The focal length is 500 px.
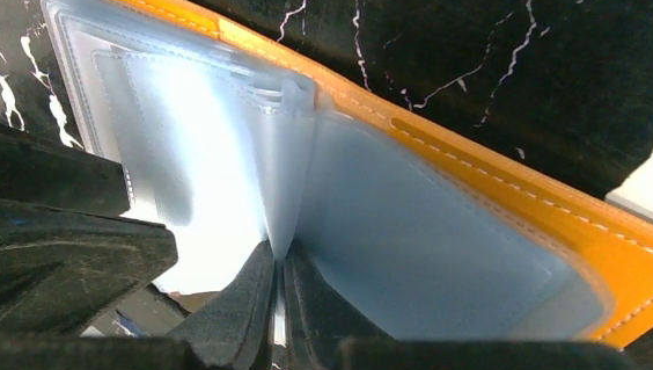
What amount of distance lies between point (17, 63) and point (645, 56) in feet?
0.612

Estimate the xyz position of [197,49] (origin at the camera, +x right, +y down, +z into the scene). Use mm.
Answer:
(-28, -29, 107)

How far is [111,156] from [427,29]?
101 millimetres

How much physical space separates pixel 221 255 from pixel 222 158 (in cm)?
3.8

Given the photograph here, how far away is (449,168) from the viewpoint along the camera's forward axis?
9.8cm

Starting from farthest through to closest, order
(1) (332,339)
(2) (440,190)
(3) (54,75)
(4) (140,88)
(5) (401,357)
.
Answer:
1. (3) (54,75)
2. (4) (140,88)
3. (2) (440,190)
4. (1) (332,339)
5. (5) (401,357)

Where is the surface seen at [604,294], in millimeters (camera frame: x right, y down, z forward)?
(52, 20, 97)

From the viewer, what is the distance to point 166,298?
263 mm

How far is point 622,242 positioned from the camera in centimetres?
9.0

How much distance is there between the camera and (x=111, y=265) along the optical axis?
0.117 meters

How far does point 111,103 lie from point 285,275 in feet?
0.215

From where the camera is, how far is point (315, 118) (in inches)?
4.12

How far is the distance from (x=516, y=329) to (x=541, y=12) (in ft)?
0.213

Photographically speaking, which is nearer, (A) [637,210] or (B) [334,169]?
(A) [637,210]

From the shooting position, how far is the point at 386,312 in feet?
0.420

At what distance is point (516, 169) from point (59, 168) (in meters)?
0.110

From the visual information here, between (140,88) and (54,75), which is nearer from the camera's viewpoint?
(140,88)

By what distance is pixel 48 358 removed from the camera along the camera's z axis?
0.031 m

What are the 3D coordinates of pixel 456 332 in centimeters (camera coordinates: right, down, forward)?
(3.0, 3.4, 11.9)

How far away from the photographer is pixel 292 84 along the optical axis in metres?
0.101

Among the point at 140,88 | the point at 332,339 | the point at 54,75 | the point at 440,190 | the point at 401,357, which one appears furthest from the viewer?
the point at 54,75

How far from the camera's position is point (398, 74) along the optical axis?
9.6 centimetres
